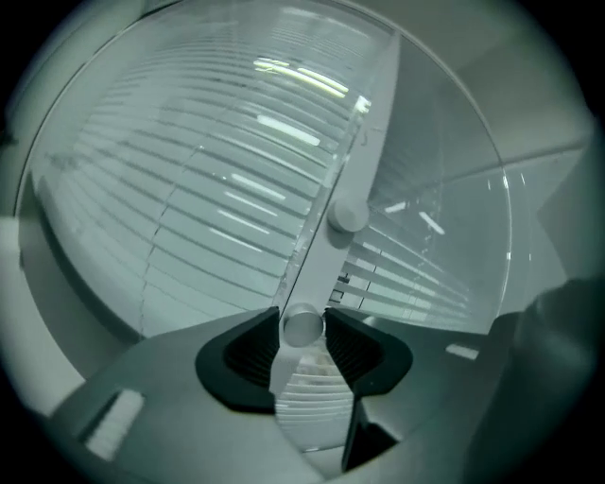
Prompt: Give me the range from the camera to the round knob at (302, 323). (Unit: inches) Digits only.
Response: 3.8

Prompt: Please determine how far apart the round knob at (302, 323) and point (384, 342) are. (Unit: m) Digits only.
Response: 0.062

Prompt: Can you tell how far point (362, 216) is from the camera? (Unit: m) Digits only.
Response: 0.106

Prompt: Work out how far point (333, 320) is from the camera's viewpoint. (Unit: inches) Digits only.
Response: 3.4

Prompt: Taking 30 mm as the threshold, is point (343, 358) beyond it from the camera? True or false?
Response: True.

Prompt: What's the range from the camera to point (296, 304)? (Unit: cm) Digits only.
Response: 10.4

